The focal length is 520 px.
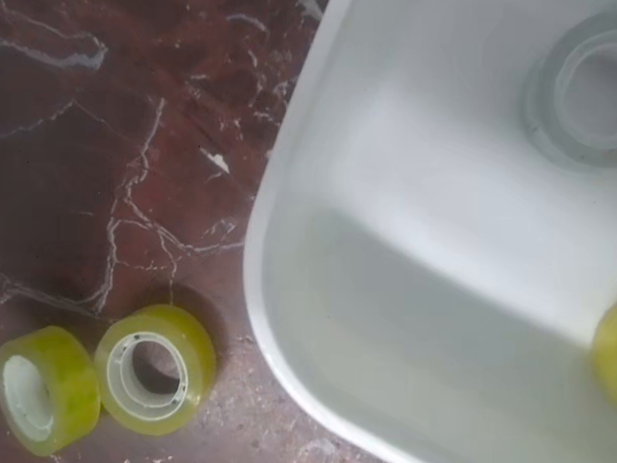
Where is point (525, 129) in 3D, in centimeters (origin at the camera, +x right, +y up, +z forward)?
(7.9, 3.4, 19.4)

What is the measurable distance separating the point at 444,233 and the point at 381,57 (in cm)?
6.5

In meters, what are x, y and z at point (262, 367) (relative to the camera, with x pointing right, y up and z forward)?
(-0.020, -0.054, 0.222)

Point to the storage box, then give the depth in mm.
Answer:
(335, 36), 141 mm

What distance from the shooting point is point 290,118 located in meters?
0.144

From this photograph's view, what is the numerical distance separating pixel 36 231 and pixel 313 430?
0.148m

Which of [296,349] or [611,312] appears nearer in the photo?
[296,349]

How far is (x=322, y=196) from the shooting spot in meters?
0.200

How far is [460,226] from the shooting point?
202 mm

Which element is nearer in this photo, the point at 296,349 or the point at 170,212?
the point at 296,349

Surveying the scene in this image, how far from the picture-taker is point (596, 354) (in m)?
0.197

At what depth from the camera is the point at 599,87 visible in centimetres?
18.7

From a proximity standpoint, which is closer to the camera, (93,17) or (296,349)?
(296,349)

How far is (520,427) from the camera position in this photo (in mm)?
194

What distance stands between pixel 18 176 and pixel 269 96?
0.118 meters

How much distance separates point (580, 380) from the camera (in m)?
0.199

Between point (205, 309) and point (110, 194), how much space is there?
2.44 inches

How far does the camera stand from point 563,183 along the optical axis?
0.640ft
